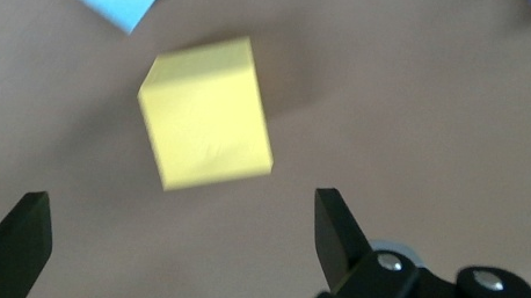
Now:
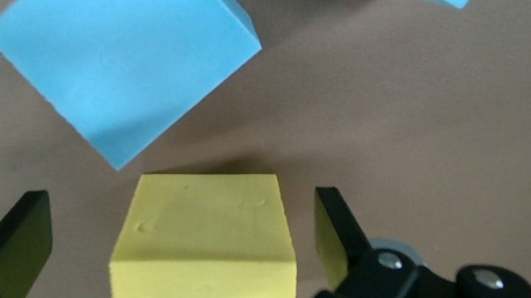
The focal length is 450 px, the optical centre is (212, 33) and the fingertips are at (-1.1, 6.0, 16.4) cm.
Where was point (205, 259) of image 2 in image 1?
[198, 76]
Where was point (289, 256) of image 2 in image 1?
[249, 65]
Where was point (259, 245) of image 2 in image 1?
[231, 63]
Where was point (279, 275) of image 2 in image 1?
[245, 76]
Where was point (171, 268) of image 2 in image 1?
[178, 86]
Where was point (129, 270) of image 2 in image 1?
[153, 94]
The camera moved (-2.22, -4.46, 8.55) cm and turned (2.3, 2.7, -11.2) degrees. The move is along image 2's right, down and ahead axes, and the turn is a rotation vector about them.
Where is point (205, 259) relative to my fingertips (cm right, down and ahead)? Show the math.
In image 1: (198, 76)
Lens distortion: small
With the camera's turn undone = (198, 76) rotated by (-2.3, -2.7, 11.2) degrees = (167, 89)
Disparity in y = 89 - 259 = -170 px
Pixels from centre = 89 - 33 = 56 px
Depth = (focal length × move down - pixels from centre × move ahead) / disparity = (450 × (-4.46) - 56 × 8.55) / (-170) = (-2007 - 478.8) / (-170) = -2485.8 / (-170) = 14.6 cm
Right of the camera = (x - centre x) × depth / focal length = (205 - 212) × 14.6 / 450 = -0.2 cm
Down from the camera = (y - centre y) × depth / focal length = (259 - 33) × 14.6 / 450 = 7.3 cm
Offset = (right, down, depth) - fingertips = (-0.2, 7.3, 14.6) - (-1.1, 6.0, 16.4) = (0.9, 1.3, -1.8) cm
Between the fingers? maybe
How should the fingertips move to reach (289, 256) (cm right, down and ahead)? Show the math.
In image 1: (249, 65)
Lens distortion: small
With the camera's turn undone = (249, 65) rotated by (-2.3, -2.7, 11.2) degrees = (219, 88)
Disparity in y = 88 - 256 = -168 px
Pixels from centre = 88 - 33 = 55 px
Depth = (focal length × move down - pixels from centre × move ahead) / disparity = (450 × (-4.46) - 55 × 8.55) / (-168) = (-2007 - 470.25) / (-168) = -2477.25 / (-168) = 14.7 cm
Right of the camera = (x - centre x) × depth / focal length = (289 - 212) × 14.7 / 450 = 2.5 cm
Down from the camera = (y - centre y) × depth / focal length = (256 - 33) × 14.7 / 450 = 7.3 cm
Offset = (right, down, depth) - fingertips = (2.5, 7.3, 14.7) - (-1.1, 6.0, 16.4) = (3.6, 1.3, -1.7) cm
Between the fingers? maybe
